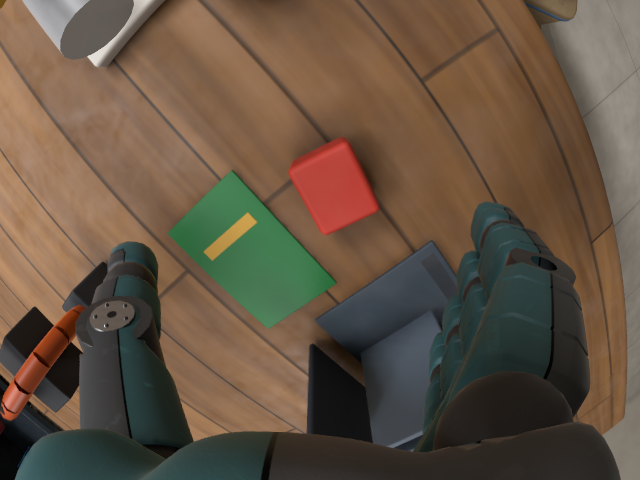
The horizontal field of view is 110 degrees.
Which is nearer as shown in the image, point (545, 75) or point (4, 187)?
point (545, 75)

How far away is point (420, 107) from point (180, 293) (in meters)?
0.285

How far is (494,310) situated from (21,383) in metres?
0.261

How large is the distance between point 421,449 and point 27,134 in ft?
1.341

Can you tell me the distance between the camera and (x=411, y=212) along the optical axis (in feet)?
0.929

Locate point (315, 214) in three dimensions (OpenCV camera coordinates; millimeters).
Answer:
(-3, -19, 247)

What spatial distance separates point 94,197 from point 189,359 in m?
0.213

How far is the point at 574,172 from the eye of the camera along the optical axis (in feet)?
0.865

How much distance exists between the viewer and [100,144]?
0.253 m

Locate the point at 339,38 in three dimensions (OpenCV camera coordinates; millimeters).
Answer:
(15, -154, 223)

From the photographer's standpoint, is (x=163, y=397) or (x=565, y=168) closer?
(x=163, y=397)

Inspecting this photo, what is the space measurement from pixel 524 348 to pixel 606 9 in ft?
5.448

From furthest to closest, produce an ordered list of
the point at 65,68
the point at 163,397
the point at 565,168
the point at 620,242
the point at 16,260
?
the point at 620,242 → the point at 16,260 → the point at 565,168 → the point at 65,68 → the point at 163,397

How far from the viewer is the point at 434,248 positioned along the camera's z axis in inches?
11.52

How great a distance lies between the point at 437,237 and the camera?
0.293 meters

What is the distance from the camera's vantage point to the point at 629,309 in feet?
4.602

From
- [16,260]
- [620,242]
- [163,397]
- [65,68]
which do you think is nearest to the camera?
[163,397]

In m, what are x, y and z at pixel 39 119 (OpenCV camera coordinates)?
(-0.283, -0.122, 0.237)

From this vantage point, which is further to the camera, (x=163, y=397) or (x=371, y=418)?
(x=371, y=418)

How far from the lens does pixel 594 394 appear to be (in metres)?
0.430

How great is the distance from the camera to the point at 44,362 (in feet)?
0.531

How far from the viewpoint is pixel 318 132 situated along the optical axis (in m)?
0.255

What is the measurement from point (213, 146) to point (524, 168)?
0.278 m
